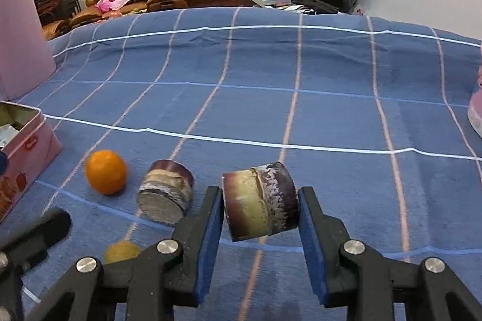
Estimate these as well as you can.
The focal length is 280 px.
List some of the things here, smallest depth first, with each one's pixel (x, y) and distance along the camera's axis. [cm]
yellow fruit: [122, 250]; 13.0 cm
orange fruit: [106, 171]; 17.9 cm

